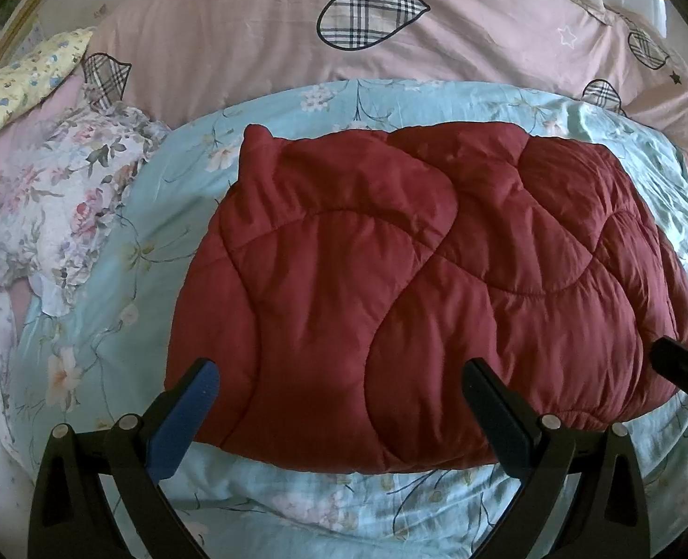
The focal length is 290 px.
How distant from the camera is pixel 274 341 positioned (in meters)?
0.157

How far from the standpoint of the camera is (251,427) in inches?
5.71

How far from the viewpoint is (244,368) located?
6.10 inches

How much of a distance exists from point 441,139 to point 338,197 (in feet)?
0.396

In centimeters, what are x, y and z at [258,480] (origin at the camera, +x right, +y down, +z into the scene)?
(-6.5, 15.5, 17.6)

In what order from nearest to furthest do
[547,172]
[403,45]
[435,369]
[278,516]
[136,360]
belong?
1. [435,369]
2. [278,516]
3. [547,172]
4. [136,360]
5. [403,45]

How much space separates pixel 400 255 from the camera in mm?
172

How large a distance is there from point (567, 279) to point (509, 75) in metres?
0.498

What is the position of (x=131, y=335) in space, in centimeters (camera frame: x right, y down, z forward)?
(-24.7, 6.5, 26.6)

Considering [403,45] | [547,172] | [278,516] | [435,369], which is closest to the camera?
[435,369]

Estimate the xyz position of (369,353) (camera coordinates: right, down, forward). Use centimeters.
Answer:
(1.3, 3.9, 14.8)

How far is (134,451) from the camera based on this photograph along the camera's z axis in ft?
0.163

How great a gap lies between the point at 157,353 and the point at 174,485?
0.454 ft

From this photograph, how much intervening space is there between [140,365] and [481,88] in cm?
67.4

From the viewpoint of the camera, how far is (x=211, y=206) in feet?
1.198

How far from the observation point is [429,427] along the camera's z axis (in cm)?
12.9

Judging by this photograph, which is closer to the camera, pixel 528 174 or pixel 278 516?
pixel 278 516

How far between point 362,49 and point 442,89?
0.517 ft

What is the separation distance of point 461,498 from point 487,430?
149mm

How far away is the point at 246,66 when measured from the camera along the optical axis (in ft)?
1.274

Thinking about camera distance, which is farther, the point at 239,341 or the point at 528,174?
the point at 528,174

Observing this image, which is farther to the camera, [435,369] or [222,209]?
[222,209]

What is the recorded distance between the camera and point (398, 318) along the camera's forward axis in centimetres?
15.3
